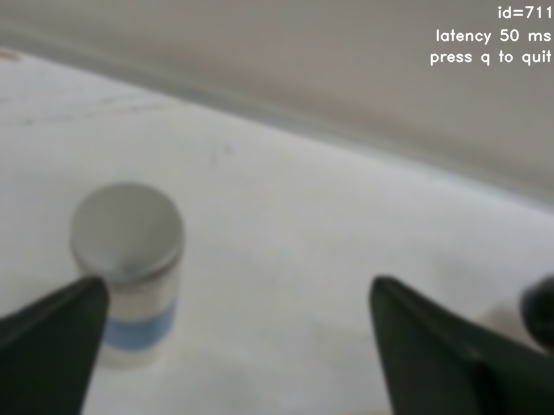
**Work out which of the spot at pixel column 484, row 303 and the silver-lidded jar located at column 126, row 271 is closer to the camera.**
The silver-lidded jar located at column 126, row 271 sits closer.

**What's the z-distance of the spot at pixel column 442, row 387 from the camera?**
The camera is 0.093 meters from the spot at pixel column 442, row 387.

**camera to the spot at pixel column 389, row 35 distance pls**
Roughly 0.461 meters.

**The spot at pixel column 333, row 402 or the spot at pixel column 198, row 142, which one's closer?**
Looks like the spot at pixel column 333, row 402.

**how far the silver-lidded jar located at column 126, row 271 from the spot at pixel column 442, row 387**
Around 0.181 meters.

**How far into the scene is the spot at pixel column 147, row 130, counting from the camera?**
Somewhere near 0.488 meters.

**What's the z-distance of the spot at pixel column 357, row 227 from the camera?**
0.479 meters or so.

